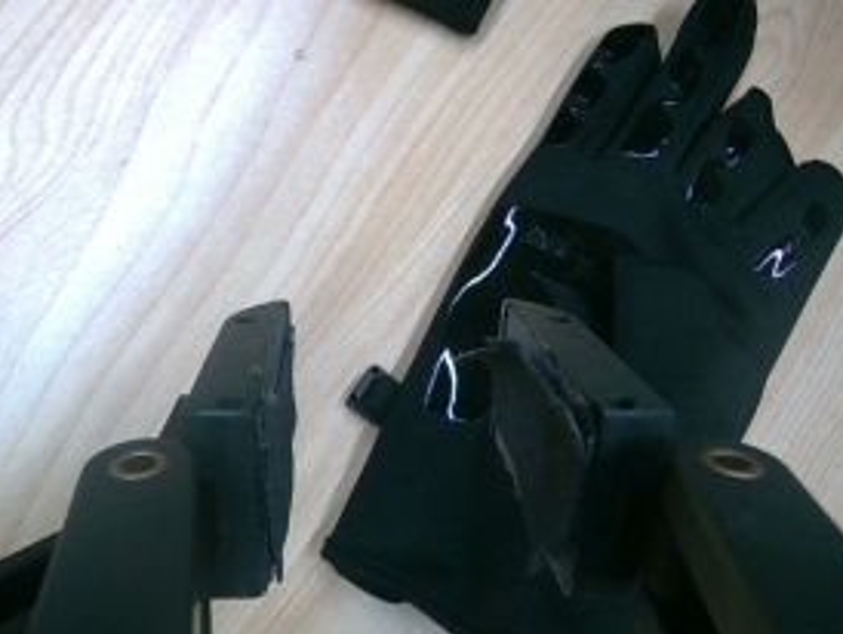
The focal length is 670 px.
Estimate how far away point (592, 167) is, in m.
0.193
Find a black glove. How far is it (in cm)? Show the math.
Position in the image: (666, 229)
Endpoints: (464, 260), (752, 406)
Size in pixels = sqrt((752 - 464)^2 + (406 - 260)^2) = 323 px
Real size ≈ 9.1 cm
Depth = focal length * real size / size in pixels = 670 * 9.1 / 323 = 18.9 cm
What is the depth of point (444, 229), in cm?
19.8
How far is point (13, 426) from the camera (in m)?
0.170
